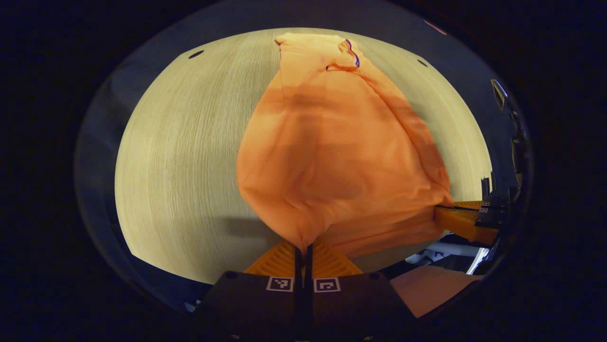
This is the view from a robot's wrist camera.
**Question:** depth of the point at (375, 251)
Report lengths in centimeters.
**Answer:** 17.4 cm

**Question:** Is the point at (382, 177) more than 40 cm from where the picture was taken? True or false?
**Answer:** false

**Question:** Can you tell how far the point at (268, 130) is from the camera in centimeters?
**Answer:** 18.3 cm

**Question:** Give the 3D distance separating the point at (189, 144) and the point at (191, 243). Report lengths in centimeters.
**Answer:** 16.5 cm

